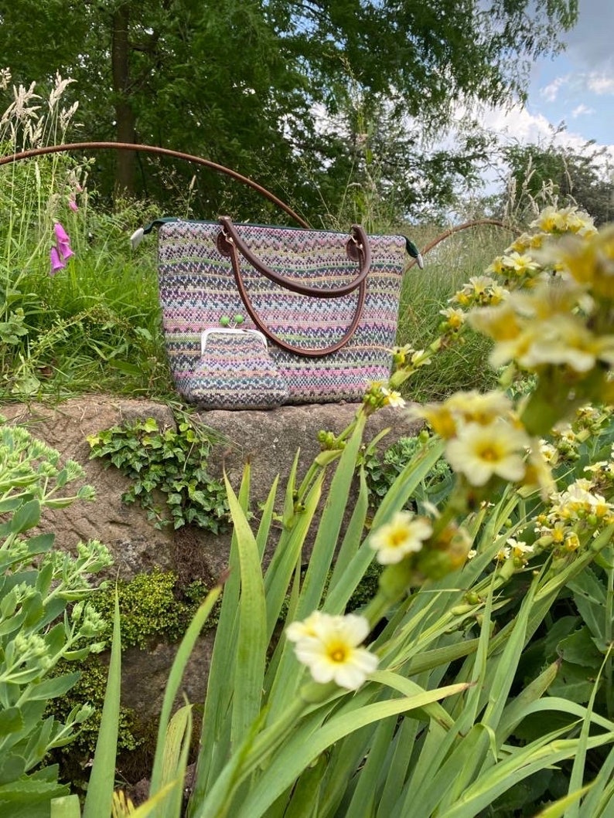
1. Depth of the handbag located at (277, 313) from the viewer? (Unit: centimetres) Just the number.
124.7
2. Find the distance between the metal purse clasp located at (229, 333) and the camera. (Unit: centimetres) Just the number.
118.6
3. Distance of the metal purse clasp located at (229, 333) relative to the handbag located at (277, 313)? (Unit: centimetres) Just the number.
9.5
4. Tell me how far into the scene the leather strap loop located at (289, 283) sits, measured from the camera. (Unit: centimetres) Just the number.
115.3
